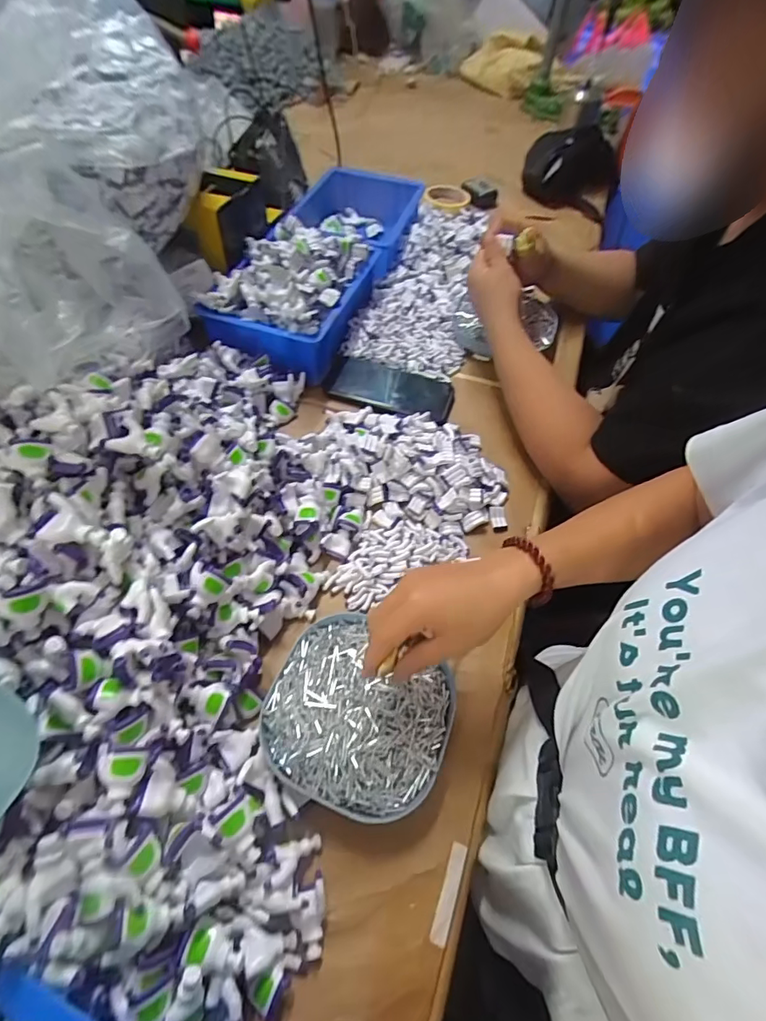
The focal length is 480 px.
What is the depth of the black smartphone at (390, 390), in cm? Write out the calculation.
Edges: (330, 375), (452, 406)
True size across the view ≈ 16.2 cm
Size in the image = √((452 - 330)² + (406 - 375)²) = 126 px
Depth = focal length · true size / size in the image = 480 · 16.2 / 126 = 61.7 cm
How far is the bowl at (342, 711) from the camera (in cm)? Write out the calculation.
Edges: (366, 616), (278, 779)
True size across the view ≈ 14.7 cm
Size in the image = √((366 - 278)² + (779 - 616)²) = 185 px
Depth = focal length · true size / size in the image = 480 · 14.7 / 185 = 38.1 cm
